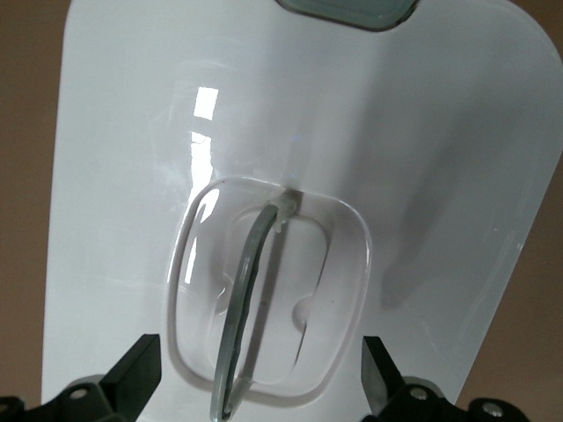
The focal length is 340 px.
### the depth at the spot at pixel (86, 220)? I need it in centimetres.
17.9 centimetres

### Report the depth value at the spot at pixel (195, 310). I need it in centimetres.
19.0 centimetres

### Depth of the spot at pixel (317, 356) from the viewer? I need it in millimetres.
194 millimetres

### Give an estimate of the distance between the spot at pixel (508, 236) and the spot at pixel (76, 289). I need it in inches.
9.1 inches

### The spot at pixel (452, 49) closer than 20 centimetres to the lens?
yes

